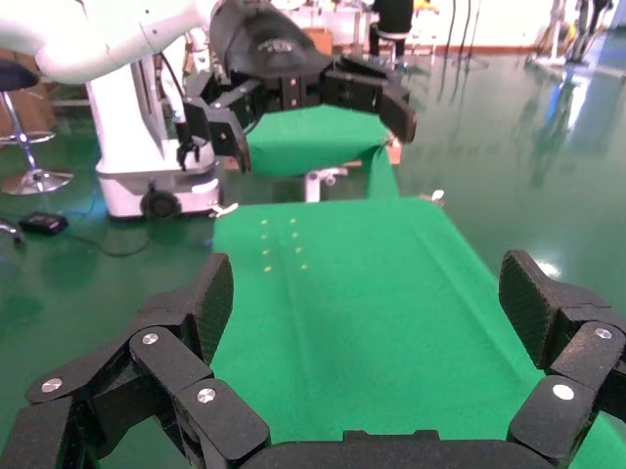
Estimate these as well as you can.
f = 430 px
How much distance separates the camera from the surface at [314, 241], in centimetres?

103.5 centimetres

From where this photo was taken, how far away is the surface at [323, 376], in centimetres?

68.9 centimetres

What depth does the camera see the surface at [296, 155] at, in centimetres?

171.6 centimetres

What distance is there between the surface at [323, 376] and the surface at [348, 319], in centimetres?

14.0 centimetres

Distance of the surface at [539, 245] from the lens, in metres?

2.228 metres

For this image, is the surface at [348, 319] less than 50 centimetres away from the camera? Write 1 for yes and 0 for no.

0

